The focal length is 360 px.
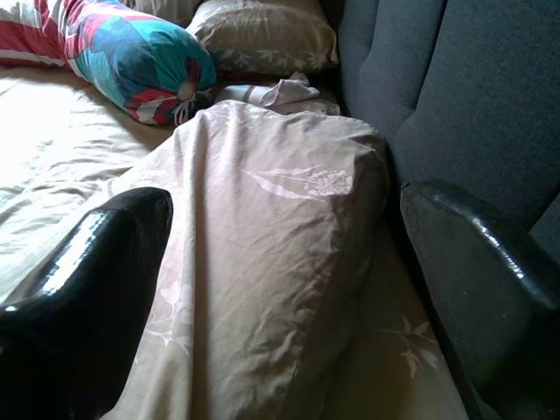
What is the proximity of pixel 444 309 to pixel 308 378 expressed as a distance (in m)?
0.240

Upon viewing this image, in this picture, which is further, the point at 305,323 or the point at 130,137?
the point at 130,137

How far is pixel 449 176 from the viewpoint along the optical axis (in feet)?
1.208

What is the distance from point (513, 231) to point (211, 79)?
75.2cm

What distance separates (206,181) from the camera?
0.442 meters

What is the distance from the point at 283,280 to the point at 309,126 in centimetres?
28.5

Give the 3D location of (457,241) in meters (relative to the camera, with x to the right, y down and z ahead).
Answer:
(0.038, 0.008, 0.075)

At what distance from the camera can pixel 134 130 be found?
28.97 inches

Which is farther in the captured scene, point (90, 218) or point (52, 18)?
point (52, 18)

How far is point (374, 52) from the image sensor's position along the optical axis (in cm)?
60.7

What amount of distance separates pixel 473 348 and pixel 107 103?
912mm

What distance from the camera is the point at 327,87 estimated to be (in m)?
0.852

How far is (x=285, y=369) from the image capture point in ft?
0.895

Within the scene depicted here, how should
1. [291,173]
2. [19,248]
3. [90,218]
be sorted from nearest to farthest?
1. [90,218]
2. [291,173]
3. [19,248]

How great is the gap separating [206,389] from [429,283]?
0.209 m

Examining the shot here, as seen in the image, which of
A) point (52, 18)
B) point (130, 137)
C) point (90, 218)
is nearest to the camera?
point (90, 218)

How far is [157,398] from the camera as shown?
8.96 inches

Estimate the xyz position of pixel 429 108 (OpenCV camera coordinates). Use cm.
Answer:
(17.8, -11.6, 41.5)

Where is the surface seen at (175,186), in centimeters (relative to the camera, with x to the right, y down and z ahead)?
(-13.3, -2.4, 44.1)

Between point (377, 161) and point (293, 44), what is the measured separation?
0.481m

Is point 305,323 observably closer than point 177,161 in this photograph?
Yes

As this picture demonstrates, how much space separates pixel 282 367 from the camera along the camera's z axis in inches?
10.70

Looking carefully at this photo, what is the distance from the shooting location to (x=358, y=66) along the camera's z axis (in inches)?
27.71
